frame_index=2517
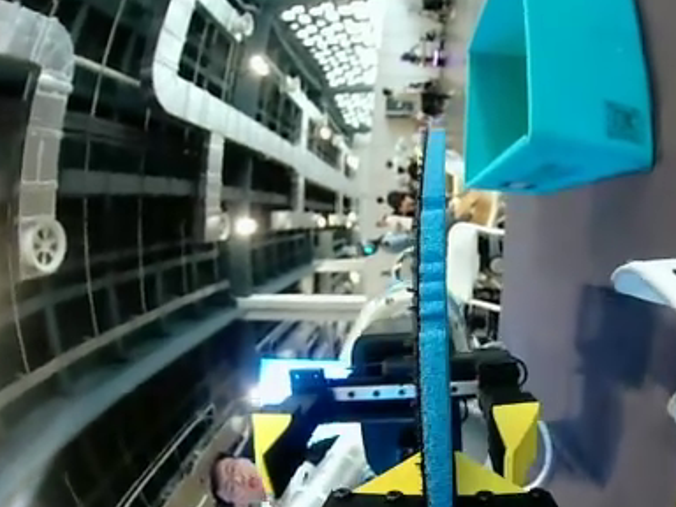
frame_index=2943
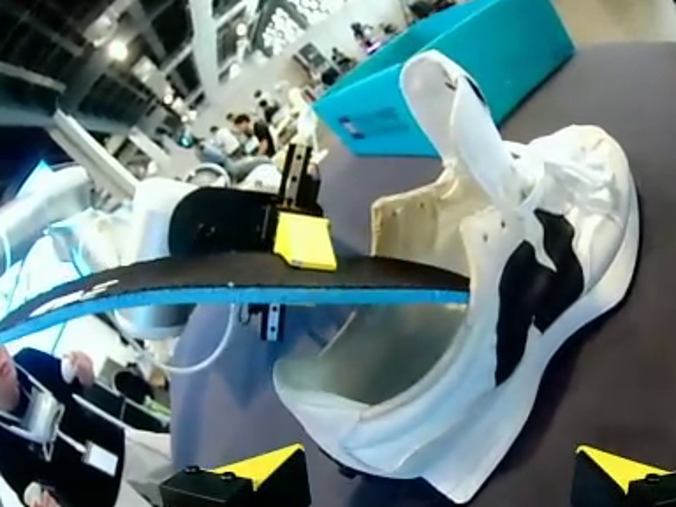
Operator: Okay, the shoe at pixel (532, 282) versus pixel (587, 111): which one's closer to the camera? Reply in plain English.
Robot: Going with the shoe at pixel (532, 282).
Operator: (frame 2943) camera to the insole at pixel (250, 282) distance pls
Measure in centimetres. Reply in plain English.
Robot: It's about 13 centimetres away.
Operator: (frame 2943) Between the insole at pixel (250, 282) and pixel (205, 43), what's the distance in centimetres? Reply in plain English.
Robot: ~795 centimetres
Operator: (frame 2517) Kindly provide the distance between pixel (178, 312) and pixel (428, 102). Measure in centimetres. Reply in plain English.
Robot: ~619 centimetres
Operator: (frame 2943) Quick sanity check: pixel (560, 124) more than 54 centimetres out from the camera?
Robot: nope
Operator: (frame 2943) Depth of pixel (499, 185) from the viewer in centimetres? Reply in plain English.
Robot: Pixel (499, 185) sits about 16 centimetres away.
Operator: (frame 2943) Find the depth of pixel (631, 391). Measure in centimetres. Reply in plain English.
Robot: Close to 14 centimetres.
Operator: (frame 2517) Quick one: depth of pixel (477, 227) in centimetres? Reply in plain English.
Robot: Looks like 177 centimetres.
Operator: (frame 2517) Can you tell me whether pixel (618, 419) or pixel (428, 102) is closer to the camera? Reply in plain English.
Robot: Pixel (618, 419) is closer to the camera.
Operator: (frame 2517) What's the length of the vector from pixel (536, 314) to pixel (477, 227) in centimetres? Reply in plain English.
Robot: Roughly 123 centimetres in a straight line.
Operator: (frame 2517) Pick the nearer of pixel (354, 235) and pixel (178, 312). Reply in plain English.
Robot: Pixel (178, 312), I think.
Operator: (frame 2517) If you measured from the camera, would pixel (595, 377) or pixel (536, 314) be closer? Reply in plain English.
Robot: Pixel (595, 377) is closer.
